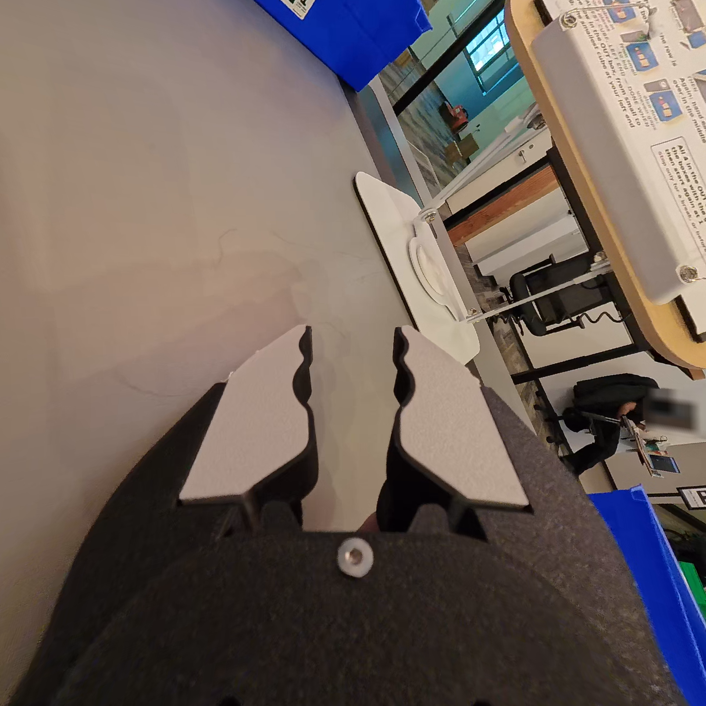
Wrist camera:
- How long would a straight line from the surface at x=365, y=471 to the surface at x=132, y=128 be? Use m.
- 0.206 meters.
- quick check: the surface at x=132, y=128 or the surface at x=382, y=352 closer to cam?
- The surface at x=132, y=128.
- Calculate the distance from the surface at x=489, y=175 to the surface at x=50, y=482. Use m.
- 4.343 meters.
